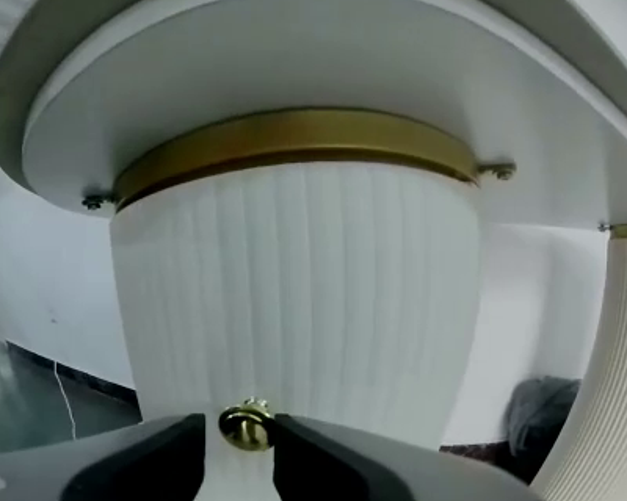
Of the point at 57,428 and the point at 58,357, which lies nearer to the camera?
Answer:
The point at 57,428.
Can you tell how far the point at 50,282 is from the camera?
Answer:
0.723 metres.
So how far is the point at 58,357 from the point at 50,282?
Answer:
0.473 metres.
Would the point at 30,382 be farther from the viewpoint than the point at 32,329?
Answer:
No.
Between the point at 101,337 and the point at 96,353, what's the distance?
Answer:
0.113 metres.
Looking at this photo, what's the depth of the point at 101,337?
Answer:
0.697 metres.
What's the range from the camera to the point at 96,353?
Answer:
0.702 metres.
